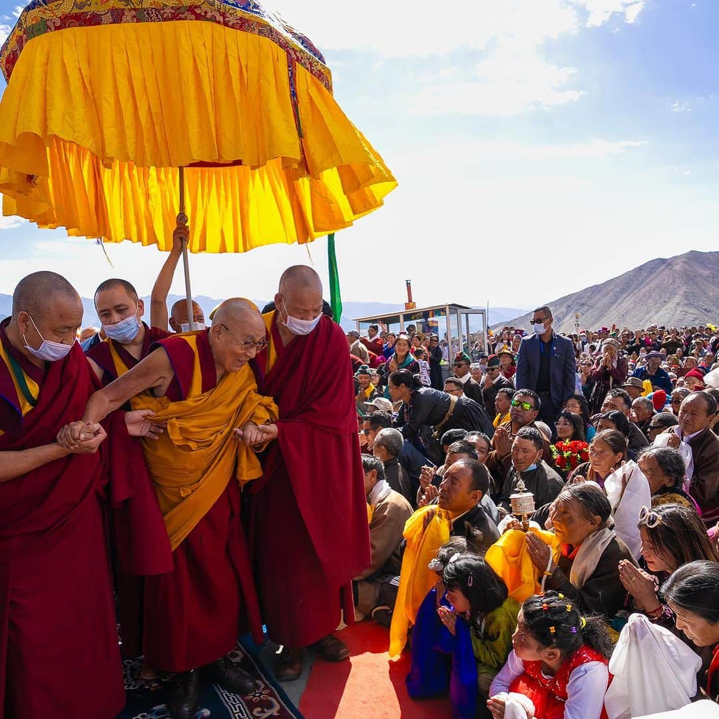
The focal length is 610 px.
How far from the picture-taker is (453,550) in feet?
10.3

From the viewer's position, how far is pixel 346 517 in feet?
10.0

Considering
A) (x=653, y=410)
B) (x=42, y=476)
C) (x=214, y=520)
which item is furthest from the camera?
(x=653, y=410)

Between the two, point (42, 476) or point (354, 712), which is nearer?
point (42, 476)

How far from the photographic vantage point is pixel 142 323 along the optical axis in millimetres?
3102

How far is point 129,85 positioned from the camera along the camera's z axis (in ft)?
8.69

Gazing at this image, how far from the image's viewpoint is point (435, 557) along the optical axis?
133 inches

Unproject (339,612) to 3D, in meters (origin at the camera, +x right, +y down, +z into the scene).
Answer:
(-0.11, 1.32, 3.18)

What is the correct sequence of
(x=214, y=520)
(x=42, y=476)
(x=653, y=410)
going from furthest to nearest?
(x=653, y=410)
(x=214, y=520)
(x=42, y=476)

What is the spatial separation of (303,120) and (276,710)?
2.75 metres

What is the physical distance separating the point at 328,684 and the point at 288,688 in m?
0.20

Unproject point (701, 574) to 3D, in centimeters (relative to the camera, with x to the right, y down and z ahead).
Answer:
(121, 76, 216)

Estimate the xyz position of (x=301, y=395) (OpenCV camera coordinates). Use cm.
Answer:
(-29, 18, 303)

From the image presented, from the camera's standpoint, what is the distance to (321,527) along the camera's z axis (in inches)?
117

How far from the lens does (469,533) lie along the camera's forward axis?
3490 millimetres

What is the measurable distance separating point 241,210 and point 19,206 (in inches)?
58.6

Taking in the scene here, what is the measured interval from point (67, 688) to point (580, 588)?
7.56ft

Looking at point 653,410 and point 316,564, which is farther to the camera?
point 653,410

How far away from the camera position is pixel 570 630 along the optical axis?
2398mm

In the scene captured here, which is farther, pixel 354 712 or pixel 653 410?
pixel 653 410

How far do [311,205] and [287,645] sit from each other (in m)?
2.57

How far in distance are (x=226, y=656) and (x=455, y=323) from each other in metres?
15.5

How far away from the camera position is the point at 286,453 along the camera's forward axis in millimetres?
2881
